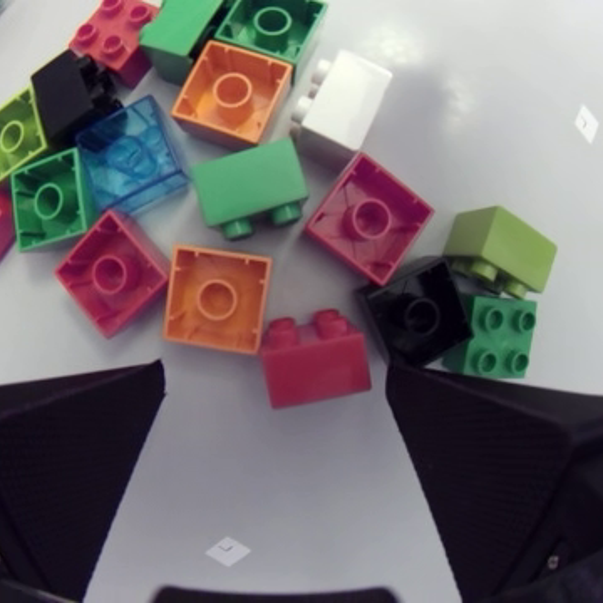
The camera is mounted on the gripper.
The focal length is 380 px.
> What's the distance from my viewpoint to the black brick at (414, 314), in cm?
Approximately 12.6 cm.
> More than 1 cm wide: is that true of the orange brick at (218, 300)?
Yep.
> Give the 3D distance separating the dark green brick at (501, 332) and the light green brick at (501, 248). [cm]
Approximately 3.5 cm.
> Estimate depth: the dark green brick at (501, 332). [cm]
Approximately 12.3 cm.
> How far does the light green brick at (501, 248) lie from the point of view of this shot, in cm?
Approximately 10.9 cm.
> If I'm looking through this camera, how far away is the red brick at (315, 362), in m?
Approximately 0.111 m.
